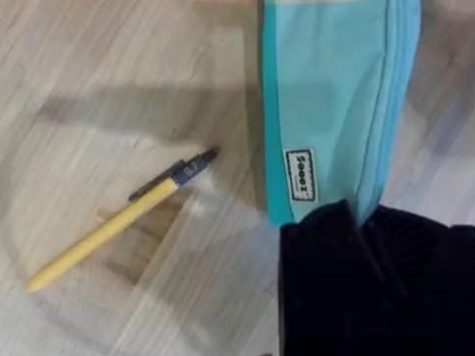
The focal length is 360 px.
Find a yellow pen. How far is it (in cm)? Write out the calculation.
Pixel: (116, 226)
Edges: (28, 284), (215, 148)
Size in pixels = sqrt((215 - 28)^2 + (284 - 148)^2) = 231 px
Actual size ≈ 14.6 cm
Depth = focal length * actual size / size in pixels = 360 * 14.6 / 231 = 22.8 cm
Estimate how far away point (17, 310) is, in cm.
23.1
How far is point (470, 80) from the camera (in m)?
0.293
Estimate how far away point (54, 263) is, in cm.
22.9
